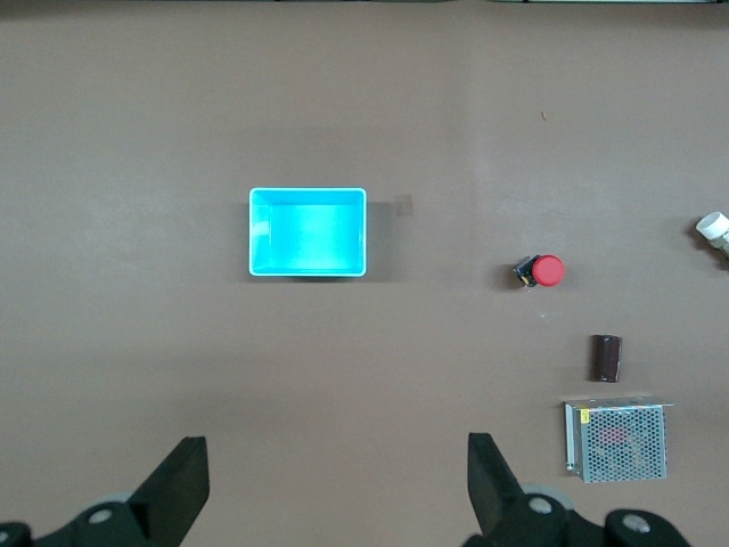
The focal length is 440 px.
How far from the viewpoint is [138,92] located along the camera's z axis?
616mm

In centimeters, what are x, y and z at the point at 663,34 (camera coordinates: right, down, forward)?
(41.0, -33.8, 60.8)

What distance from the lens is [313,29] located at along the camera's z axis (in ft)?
2.009

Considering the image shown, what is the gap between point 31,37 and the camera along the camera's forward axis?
24.27 inches

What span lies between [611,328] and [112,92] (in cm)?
77.4

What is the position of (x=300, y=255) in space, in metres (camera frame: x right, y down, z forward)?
(-0.095, -0.032, 0.616)

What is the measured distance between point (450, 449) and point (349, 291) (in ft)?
0.863

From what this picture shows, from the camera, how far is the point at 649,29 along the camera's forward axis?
1.995 ft

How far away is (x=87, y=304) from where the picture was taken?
0.619m

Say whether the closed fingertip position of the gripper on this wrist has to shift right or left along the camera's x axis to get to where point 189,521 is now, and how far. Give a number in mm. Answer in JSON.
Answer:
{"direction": "left", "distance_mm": 44}

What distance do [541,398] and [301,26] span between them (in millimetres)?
618

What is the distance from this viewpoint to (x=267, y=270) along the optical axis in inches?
22.38

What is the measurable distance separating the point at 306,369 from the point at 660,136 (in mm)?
590

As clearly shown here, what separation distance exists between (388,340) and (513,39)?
453 millimetres

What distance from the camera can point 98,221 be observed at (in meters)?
0.618

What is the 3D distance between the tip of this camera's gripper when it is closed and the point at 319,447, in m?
0.489

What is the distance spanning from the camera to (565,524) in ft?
0.323

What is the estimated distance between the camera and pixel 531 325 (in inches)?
24.16

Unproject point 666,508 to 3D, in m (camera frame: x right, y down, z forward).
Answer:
(0.419, 0.323, 0.613)

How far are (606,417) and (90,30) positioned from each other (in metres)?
0.886

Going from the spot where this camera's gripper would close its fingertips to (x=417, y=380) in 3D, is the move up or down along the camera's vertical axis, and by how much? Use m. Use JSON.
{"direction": "down", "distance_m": 0.079}

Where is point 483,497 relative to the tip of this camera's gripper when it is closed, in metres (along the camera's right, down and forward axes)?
(0.044, 0.002, -0.035)
